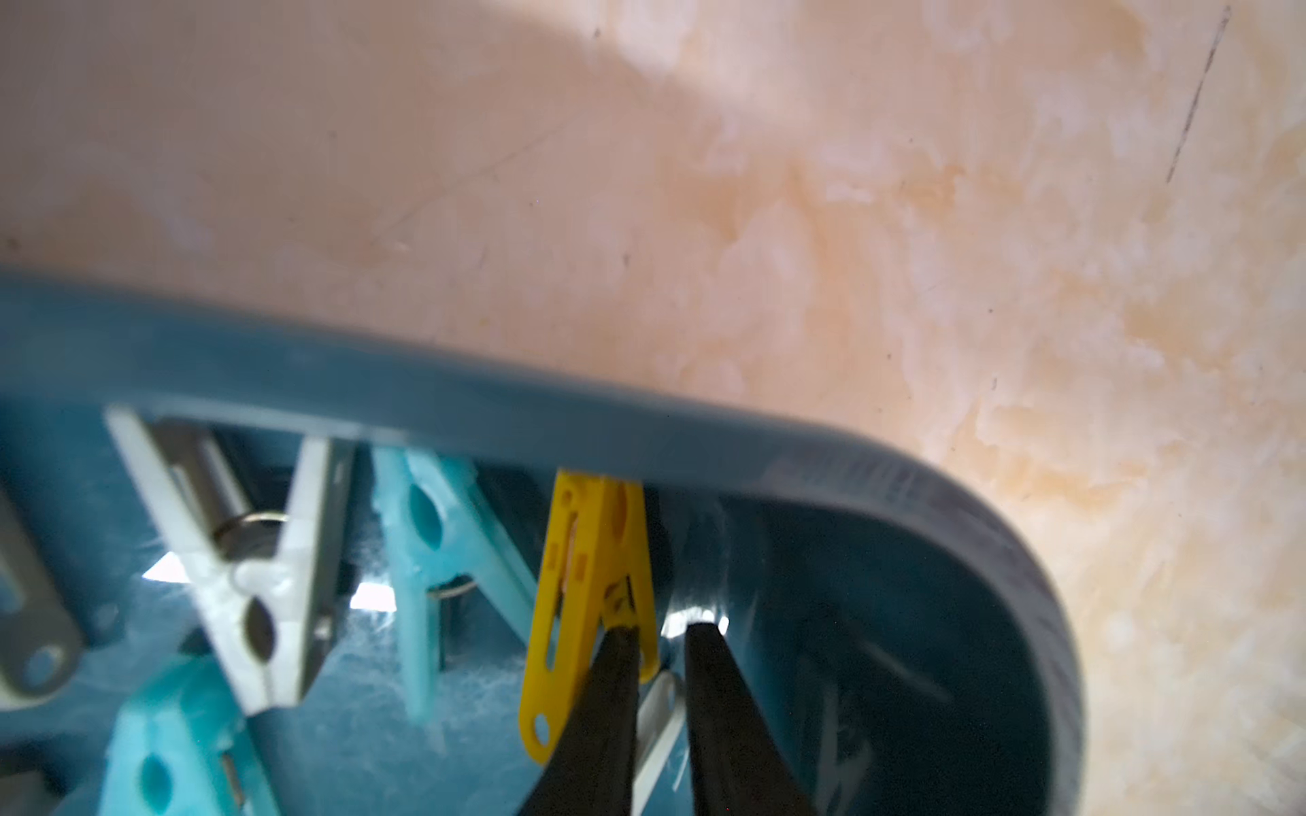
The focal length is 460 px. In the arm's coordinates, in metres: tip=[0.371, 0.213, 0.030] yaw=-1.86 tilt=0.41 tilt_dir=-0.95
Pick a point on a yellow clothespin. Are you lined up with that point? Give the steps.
Yellow clothespin: at (586, 600)
Going straight down, the gripper lands at: (644, 631)
Offset right in the picture ≈ -0.016 m
Offset up in the picture ≈ 0.022 m
Picture right, in the arm's axes = (cos(yaw), sin(yaw)) = (cos(-1.86), sin(-1.86)) = (-0.285, -0.958)
Picture up, in the arm's axes = (-sin(yaw), cos(yaw)) = (0.958, -0.285)
Move = offset right * picture right + offset up * picture up = -0.016 * (-0.285, -0.958) + 0.022 * (0.958, -0.285) = (0.026, 0.009) m
New position = tip + move = (0.371, 0.213) + (0.026, 0.009) = (0.397, 0.222) m
Length of the move = sqrt(0.026^2 + 0.009^2) = 0.028 m
Lined up (within 0.02 m)? 0.028 >= 0.02, so no
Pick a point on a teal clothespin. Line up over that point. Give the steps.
Teal clothespin: at (437, 558)
Going straight down, the gripper lands at: (644, 631)
Offset right in the picture ≈ -0.041 m
Offset up in the picture ≈ 0.025 m
Picture right, in the arm's axes = (cos(yaw), sin(yaw)) = (cos(-1.86), sin(-1.86)) = (-0.285, -0.958)
Picture up, in the arm's axes = (-sin(yaw), cos(yaw)) = (0.958, -0.285)
Move = offset right * picture right + offset up * picture up = -0.041 * (-0.285, -0.958) + 0.025 * (0.958, -0.285) = (0.036, 0.032) m
New position = tip + move = (0.371, 0.213) + (0.036, 0.032) = (0.407, 0.245) m
Length of the move = sqrt(0.036^2 + 0.032^2) = 0.048 m
Lined up to begin with (within 0.02 m)? 0.048 >= 0.02, so no
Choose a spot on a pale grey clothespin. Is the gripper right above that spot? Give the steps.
Pale grey clothespin: at (240, 566)
Going straight down, the gripper lands at: (644, 631)
Offset right in the picture ≈ -0.071 m
Offset up in the picture ≈ 0.028 m
Picture right, in the arm's axes = (cos(yaw), sin(yaw)) = (cos(-1.86), sin(-1.86)) = (-0.285, -0.958)
Picture up, in the arm's axes = (-sin(yaw), cos(yaw)) = (0.958, -0.285)
Move = offset right * picture right + offset up * picture up = -0.071 * (-0.285, -0.958) + 0.028 * (0.958, -0.285) = (0.047, 0.060) m
New position = tip + move = (0.371, 0.213) + (0.047, 0.060) = (0.418, 0.273) m
Length of the move = sqrt(0.047^2 + 0.060^2) = 0.076 m
Lined up (within 0.02 m)? 0.076 >= 0.02, so no
